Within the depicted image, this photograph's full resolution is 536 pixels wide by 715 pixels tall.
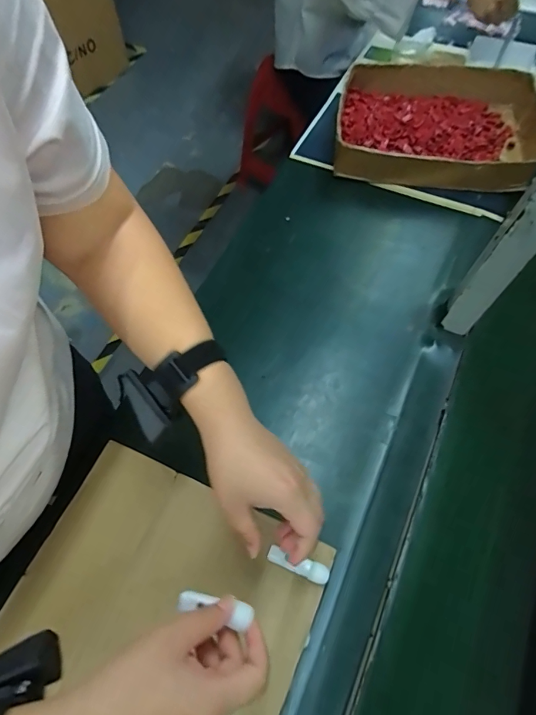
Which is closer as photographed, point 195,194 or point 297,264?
point 297,264

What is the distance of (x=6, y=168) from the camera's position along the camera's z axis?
197 millimetres

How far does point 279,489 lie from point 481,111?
2.787ft

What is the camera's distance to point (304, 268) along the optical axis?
0.717 m

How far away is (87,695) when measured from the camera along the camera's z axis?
23.9cm

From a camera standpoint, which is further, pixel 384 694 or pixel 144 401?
pixel 384 694

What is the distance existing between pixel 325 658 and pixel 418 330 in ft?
1.450

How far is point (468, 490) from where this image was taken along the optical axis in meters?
0.537

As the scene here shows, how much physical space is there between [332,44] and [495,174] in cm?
74.8

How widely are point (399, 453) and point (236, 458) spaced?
0.280 metres

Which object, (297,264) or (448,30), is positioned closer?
(297,264)

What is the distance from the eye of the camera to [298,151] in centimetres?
81.0

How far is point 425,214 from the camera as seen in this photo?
0.740 meters

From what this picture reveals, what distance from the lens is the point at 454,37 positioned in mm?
958

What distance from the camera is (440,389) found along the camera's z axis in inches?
22.31

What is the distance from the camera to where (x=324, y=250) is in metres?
0.728

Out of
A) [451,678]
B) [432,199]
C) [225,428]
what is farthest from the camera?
[432,199]

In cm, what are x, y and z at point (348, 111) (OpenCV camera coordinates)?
(15.5, -47.5, 81.3)

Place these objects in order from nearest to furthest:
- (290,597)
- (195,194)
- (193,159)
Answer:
1. (290,597)
2. (195,194)
3. (193,159)

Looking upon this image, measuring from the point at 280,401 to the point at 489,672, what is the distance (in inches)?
15.88

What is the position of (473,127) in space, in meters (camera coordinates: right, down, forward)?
(0.382, -0.427, 0.785)

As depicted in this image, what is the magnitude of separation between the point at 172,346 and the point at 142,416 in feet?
0.241

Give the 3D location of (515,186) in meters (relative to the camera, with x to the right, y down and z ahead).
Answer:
(0.410, -0.282, 0.697)
